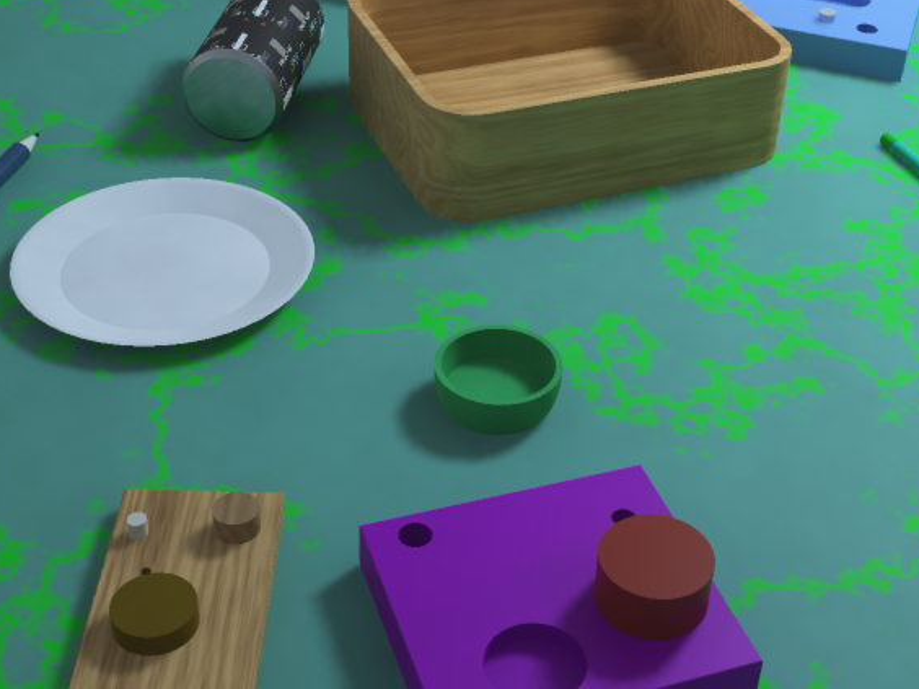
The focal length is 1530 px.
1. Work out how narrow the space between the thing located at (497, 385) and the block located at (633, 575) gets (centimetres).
5.9 centimeters
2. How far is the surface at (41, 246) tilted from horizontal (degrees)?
21°
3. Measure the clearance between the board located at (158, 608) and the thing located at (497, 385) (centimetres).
9.9 centimeters
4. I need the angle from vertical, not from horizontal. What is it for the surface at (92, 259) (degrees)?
90°
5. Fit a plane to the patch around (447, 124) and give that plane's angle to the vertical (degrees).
0°
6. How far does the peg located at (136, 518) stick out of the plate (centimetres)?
0.9 centimeters
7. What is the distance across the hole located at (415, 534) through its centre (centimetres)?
1.5 centimeters
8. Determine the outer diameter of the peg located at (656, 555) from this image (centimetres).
4.9 centimeters
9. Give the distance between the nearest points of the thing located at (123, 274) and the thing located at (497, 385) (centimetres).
9.8 centimeters
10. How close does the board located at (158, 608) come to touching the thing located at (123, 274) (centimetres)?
10.6 centimeters
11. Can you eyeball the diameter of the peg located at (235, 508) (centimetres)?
2.1 centimeters
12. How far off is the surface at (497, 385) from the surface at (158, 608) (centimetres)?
22.4 centimeters
